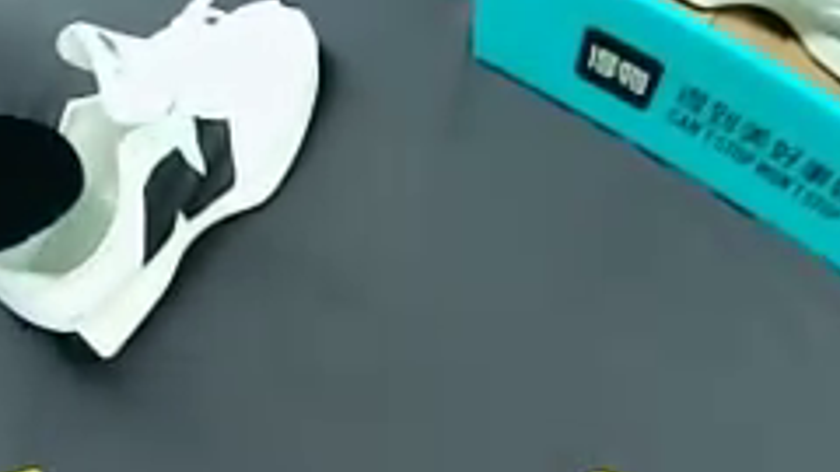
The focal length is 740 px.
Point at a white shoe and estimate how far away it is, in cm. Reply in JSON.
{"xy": [190, 127], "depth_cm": 45.8}
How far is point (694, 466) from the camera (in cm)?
40.1
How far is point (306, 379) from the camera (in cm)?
46.2
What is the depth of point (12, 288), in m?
0.42
